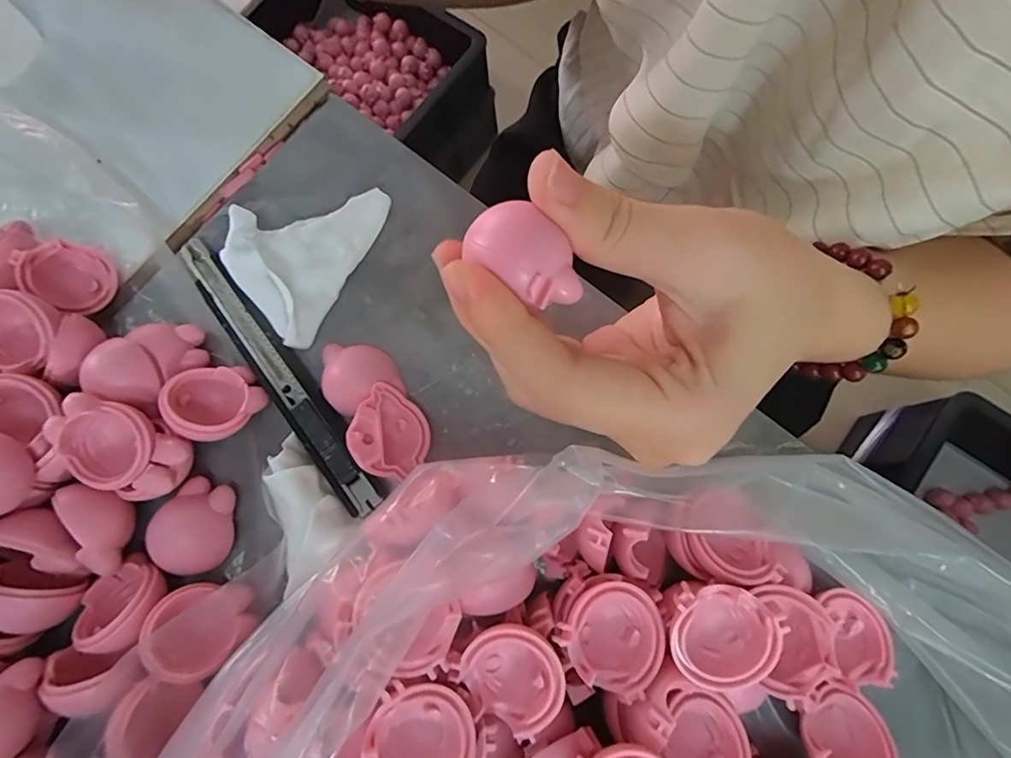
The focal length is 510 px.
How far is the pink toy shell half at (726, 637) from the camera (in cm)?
14.6
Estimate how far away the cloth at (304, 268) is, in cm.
20.4
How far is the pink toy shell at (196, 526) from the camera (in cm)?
18.4
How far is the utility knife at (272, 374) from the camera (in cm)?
19.6
